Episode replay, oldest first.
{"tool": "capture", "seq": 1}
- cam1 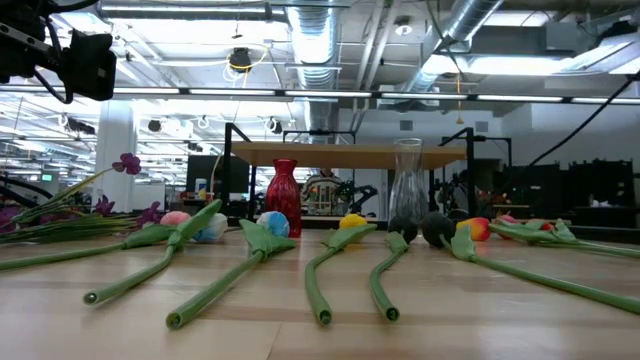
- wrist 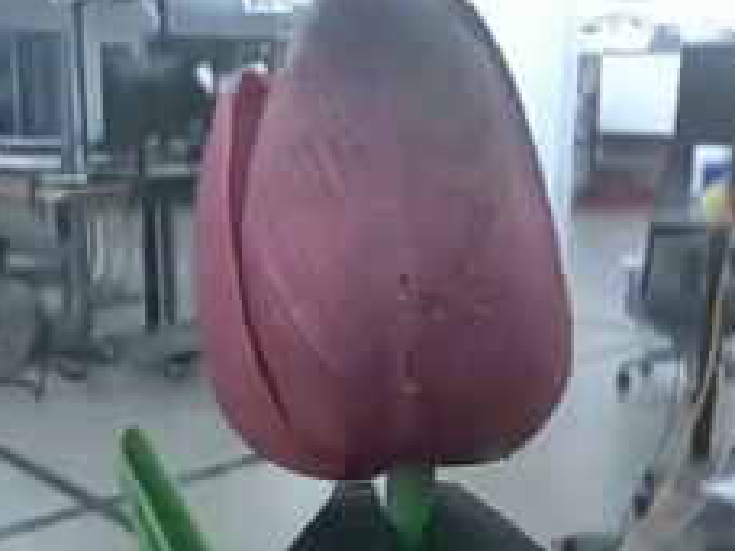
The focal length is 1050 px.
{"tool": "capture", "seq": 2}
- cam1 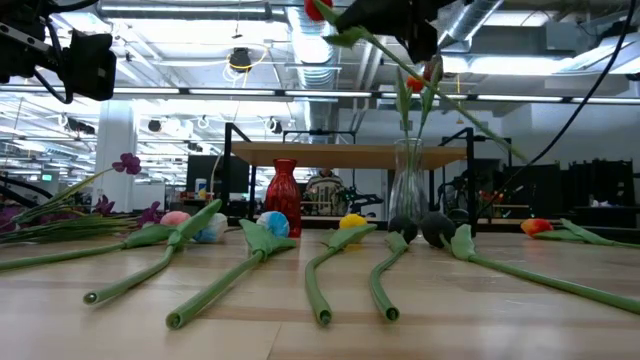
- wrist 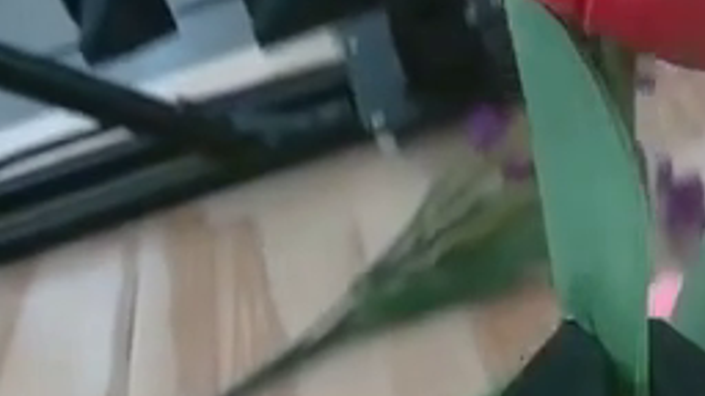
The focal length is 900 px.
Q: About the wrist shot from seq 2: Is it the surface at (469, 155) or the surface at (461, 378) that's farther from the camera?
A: the surface at (469, 155)
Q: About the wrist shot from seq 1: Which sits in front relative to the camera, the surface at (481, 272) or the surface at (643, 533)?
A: the surface at (481, 272)
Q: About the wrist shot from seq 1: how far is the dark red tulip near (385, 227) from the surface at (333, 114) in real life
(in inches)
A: ~0.5 inches
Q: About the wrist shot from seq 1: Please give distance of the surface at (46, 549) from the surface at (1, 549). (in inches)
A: ~5.2 inches
